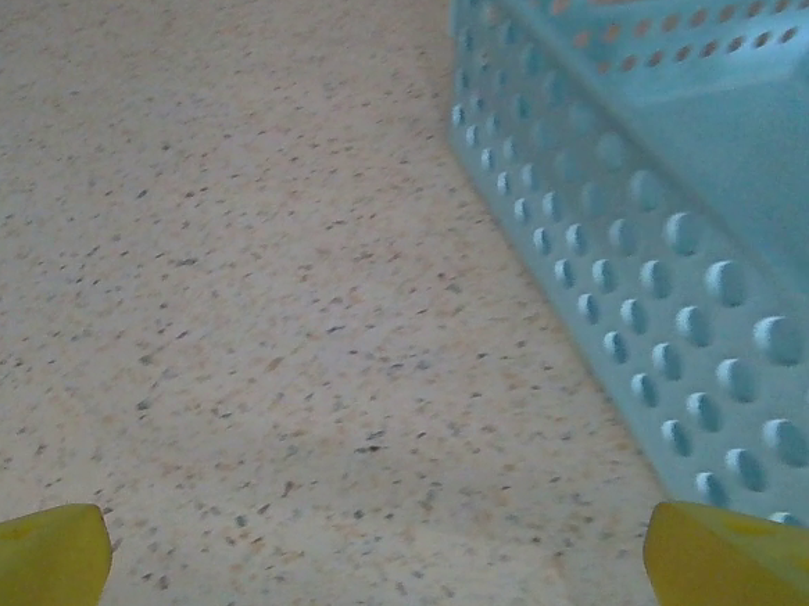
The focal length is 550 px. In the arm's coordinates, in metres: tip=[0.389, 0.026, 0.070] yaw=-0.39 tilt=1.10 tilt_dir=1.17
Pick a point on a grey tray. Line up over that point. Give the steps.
Grey tray: at (643, 271)
Where the gripper would land: (369, 601)
Error right in the image ≈ 0.068 m
Error up in the image ≈ 0.065 m
Image right, in the arm's axes = (cos(yaw), sin(yaw)) = (cos(-0.39), sin(-0.39)) = (0.925, -0.380)
Image up, in the arm's axes = (-sin(yaw), cos(yaw)) = (0.380, 0.925)
Move = error right · image right + error up · image up = 0.068 · (0.925, -0.380) + 0.065 · (0.380, 0.925) = (0.088, 0.034) m
Goal = tip + move = (0.389, 0.026) + (0.088, 0.034) = (0.477, 0.060) m
Distance to move = √(0.088² + 0.034²) = 0.094 m
Already lined up (within 0.02 m)? 0.094 ≥ 0.02, so no
